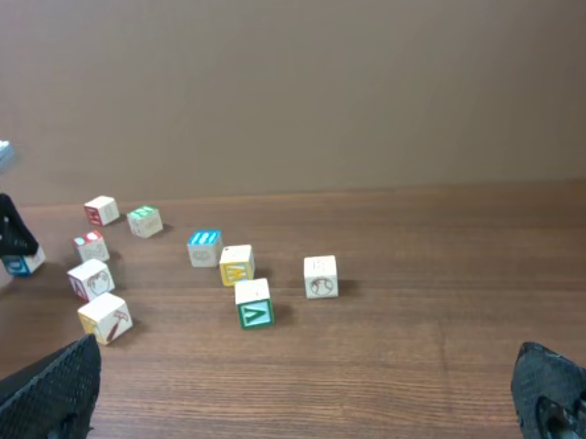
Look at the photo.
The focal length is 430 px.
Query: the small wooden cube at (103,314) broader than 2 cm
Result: yes
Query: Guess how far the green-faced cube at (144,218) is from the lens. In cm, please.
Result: 54.8 cm
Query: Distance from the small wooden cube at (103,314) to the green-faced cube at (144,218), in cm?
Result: 19.8 cm
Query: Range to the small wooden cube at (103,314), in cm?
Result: 36.8 cm
